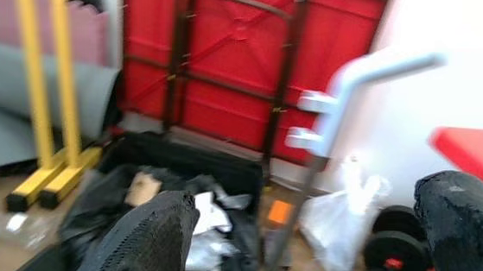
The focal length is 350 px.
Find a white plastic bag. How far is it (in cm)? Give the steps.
Position in the image: (336, 221)
Edges: (318, 259), (360, 169)
Size in the image = √((360 − 318)² + (259 − 169)²) = 99 px
Real size ≈ 35.0 cm
Distance from the camera = focal length × real size ÷ size in the image = 350 × 35.0 ÷ 99 = 123.7 cm
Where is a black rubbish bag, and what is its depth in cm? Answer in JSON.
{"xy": [193, 174], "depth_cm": 111.6}
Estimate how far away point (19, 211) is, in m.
1.113
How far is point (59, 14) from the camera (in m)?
1.000
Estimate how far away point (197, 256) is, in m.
0.942
